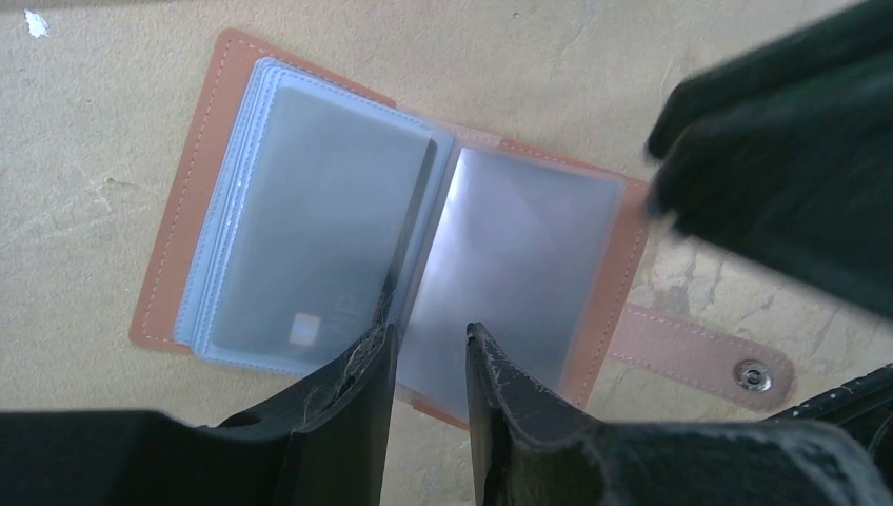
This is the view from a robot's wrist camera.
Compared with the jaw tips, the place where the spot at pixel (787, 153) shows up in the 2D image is higher.
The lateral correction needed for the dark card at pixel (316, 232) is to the left.
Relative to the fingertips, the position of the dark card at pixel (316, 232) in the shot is higher.
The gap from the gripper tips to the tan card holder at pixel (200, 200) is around 9 cm.
